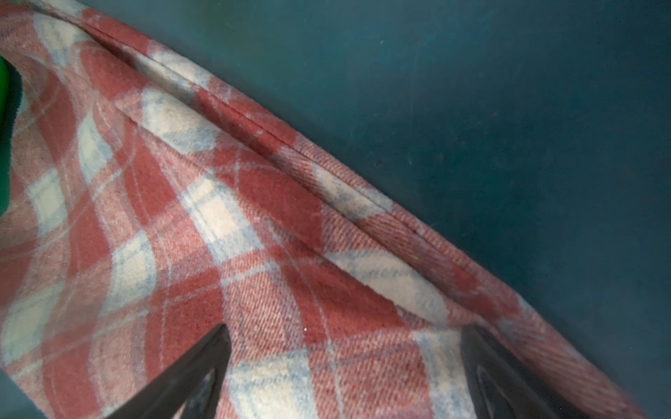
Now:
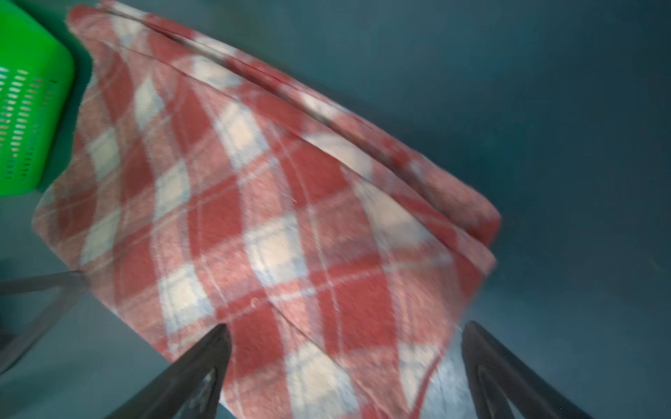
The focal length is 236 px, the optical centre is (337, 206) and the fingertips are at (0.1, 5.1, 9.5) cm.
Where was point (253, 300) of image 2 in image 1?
out of view
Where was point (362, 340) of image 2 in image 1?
out of view
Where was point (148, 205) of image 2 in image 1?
[99, 288]
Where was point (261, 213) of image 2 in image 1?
[254, 340]
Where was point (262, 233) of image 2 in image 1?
[255, 376]
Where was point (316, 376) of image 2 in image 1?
out of view
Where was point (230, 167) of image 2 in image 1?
[209, 257]
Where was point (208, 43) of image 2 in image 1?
[168, 62]
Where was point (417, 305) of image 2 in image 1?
out of view
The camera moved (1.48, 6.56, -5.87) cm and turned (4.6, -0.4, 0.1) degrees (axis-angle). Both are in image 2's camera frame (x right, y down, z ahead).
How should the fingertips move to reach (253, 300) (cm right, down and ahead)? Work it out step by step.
Same point in image 1: out of view, so can't triangulate
Depth ~ 16.9 cm
Right of the camera ~ -6.1 cm
Down from the camera ~ 6.3 cm
From the fingertips = (right, down, depth) - fingertips = (-6.1, 6.3, 16.9) - (0.1, 5.1, 9.5) = (-6.2, 1.2, 7.4) cm
Between the fingers? no
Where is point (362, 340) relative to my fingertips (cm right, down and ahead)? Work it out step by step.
Same point in image 1: out of view, so can't triangulate
Depth ~ 14.3 cm
Right of the camera ~ 1.5 cm
Down from the camera ~ 7.6 cm
From the fingertips = (right, down, depth) - fingertips = (1.5, 7.6, 14.3) - (0.1, 5.1, 9.5) = (1.4, 2.5, 4.8) cm
Between the fingers? no
